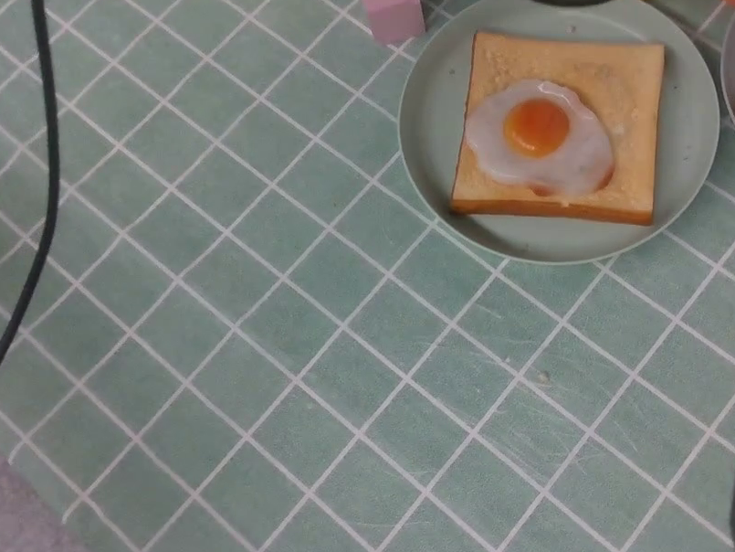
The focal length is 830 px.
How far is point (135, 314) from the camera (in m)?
0.492
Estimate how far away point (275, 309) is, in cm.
48.5
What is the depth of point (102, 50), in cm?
56.2
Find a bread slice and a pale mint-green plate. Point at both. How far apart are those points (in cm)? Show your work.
Bread slice: at (613, 71), depth ≈ 49.6 cm
Pale mint-green plate: at (527, 238), depth ≈ 48.2 cm
Gap across the image ≈ 11.3 cm
Depth gap = 49.6 - 48.2 = 1.4 cm
Distance = √(gap across the image² + depth gap²) = √(11.3² + 1.4²) = 11.4 cm
